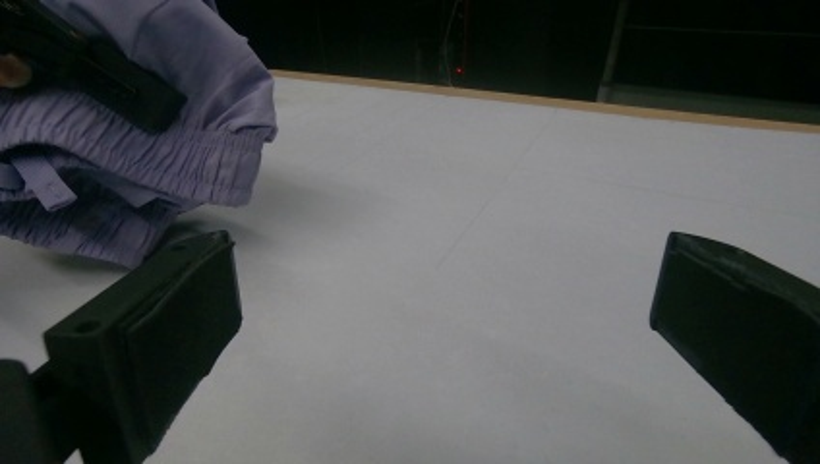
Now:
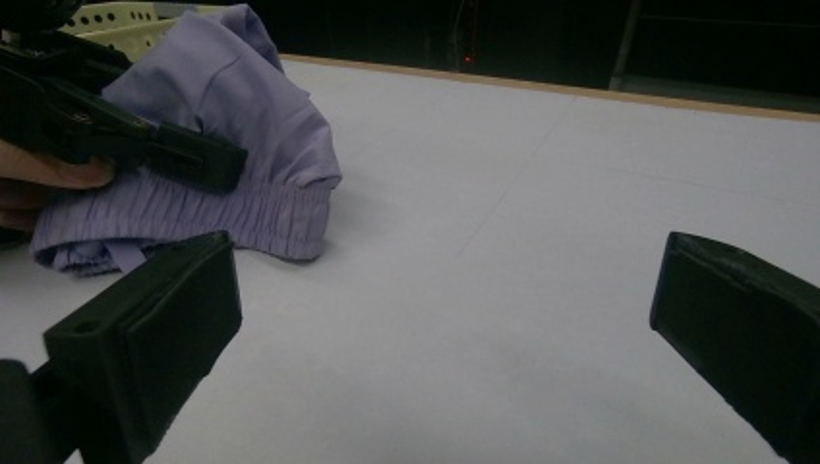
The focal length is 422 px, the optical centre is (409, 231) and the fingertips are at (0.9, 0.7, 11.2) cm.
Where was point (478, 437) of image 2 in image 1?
[456, 443]
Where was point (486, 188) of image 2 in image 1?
[468, 199]
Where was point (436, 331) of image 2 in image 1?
[418, 338]
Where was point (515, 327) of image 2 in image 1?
[499, 334]
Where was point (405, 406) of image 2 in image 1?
[383, 414]
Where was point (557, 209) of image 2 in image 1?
[538, 220]
